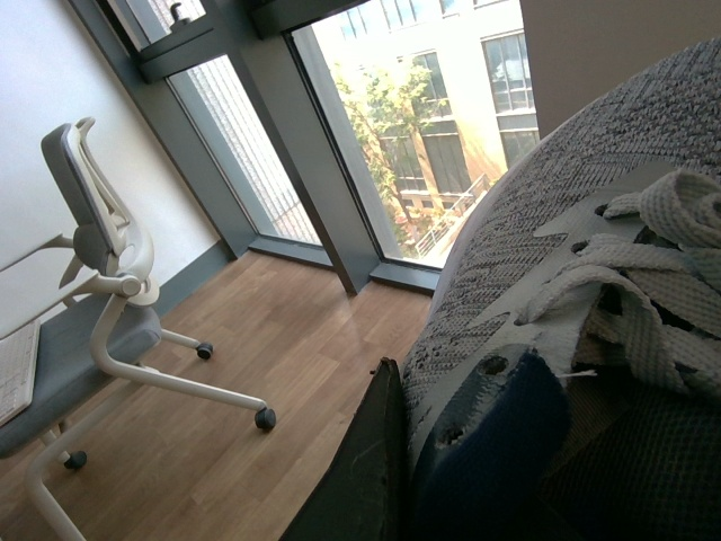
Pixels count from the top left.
Question: Need the closer of the spot at pixel x=688, y=167 and the spot at pixel x=329, y=381 to the camera.
Answer: The spot at pixel x=688, y=167

Question: The spot at pixel x=648, y=152 is how far from the camera?
Answer: About 109 mm

Question: Compare the spot at pixel x=454, y=446 with the wooden floor at x=258, y=372: which one is closer to the camera?
Answer: The spot at pixel x=454, y=446

Question: Can you measure the wooden floor at x=258, y=372 to the spot at pixel x=329, y=381?
Answer: About 255 mm

